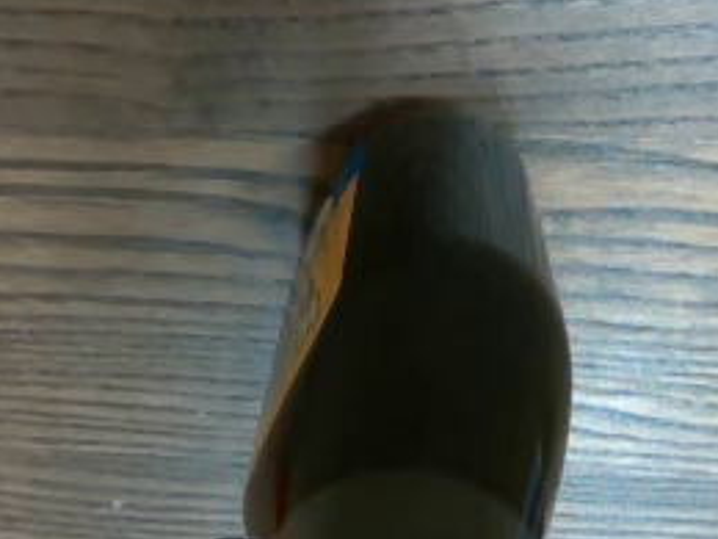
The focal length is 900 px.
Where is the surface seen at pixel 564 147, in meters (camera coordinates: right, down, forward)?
(0.035, -0.021, 0.151)

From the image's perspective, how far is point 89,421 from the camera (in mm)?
187

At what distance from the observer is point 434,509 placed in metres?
0.082

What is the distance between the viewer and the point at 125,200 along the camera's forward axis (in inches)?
6.41

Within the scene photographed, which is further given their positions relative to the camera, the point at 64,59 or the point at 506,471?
the point at 64,59

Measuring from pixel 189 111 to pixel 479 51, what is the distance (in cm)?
5.0

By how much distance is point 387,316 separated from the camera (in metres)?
0.104

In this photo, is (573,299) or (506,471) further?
(573,299)

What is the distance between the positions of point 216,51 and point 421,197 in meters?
0.047

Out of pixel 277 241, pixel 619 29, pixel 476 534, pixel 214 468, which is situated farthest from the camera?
pixel 214 468

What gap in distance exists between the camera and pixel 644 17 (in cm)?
14.0

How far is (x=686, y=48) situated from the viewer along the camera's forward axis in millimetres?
141

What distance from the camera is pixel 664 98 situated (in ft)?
0.476

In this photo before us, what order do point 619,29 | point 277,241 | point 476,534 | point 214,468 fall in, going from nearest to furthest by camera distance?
point 476,534
point 619,29
point 277,241
point 214,468

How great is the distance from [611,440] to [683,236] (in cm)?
4.6

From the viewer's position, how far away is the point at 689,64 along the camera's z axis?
0.142m

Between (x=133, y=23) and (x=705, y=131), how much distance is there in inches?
3.78

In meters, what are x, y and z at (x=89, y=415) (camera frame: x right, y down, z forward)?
(-0.055, 0.030, 0.186)

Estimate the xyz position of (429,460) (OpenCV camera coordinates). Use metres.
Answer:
(0.007, 0.019, 0.088)

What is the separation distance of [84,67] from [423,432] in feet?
0.312

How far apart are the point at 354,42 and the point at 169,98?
0.033 m

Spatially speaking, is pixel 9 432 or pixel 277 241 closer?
pixel 277 241

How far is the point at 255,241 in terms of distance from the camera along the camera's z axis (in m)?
0.164
